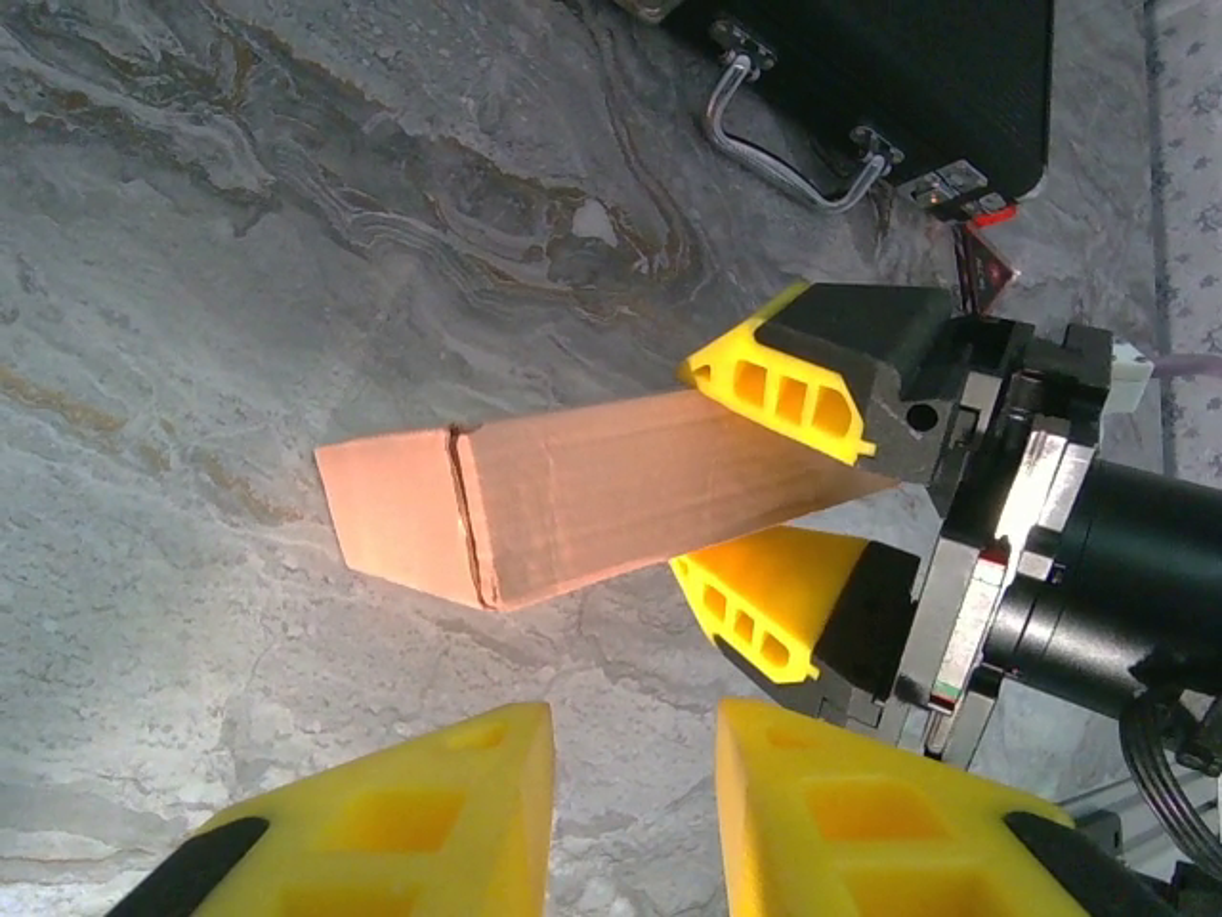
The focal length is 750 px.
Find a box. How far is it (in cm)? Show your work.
Pixel: (520, 511)
Endpoints: (595, 408), (620, 574)
Apparent size = √((620 − 595)² + (574 − 408)²) = 168 px
Physical size ≈ 3.8 cm
Depth = focal length × physical size ÷ apparent size = 750 × 3.8 ÷ 168 = 17.0 cm
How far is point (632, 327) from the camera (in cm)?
31.4
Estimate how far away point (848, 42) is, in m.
0.32
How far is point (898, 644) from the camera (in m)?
0.20
